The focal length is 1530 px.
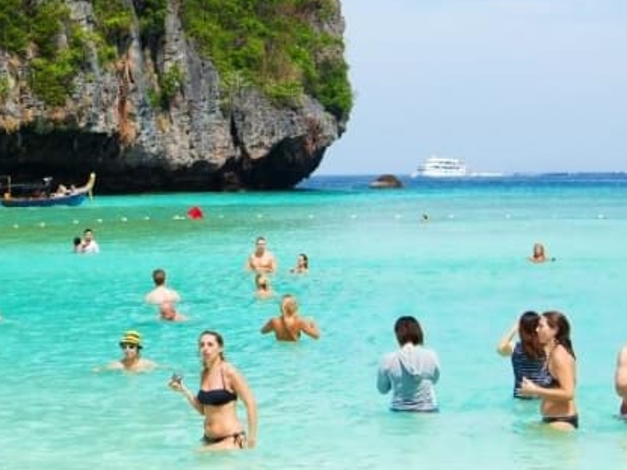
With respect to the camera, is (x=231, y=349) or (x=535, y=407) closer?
(x=535, y=407)

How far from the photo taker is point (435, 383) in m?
15.4

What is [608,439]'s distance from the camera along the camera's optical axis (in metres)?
13.4

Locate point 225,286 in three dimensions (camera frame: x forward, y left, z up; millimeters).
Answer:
(28634, 1638, -960)

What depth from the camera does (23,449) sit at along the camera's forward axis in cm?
1265

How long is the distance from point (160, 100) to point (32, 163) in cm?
784

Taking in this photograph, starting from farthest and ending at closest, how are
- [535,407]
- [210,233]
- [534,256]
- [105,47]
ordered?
[105,47]
[210,233]
[534,256]
[535,407]

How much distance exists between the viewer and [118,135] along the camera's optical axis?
7178 cm

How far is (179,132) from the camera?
77191 millimetres

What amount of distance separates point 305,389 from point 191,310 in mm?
8555

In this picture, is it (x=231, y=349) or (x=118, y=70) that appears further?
(x=118, y=70)

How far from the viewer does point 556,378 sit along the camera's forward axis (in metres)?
14.0

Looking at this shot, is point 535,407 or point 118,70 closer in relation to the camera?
point 535,407

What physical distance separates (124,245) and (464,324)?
18.1 metres

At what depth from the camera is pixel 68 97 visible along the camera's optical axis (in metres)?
67.8

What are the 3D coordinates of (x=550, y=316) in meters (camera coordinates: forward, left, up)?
(14.57, -2.18, -0.75)

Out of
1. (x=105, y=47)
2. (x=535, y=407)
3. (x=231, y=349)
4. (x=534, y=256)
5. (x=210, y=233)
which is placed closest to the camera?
(x=535, y=407)

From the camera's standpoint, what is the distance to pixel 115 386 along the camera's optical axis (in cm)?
1620

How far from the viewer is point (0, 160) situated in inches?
2785

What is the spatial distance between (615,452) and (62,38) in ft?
191

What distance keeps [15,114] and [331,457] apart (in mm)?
55307

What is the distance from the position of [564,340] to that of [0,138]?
54534 mm

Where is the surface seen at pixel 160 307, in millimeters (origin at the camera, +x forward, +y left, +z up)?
(22809, 2276, -1085)
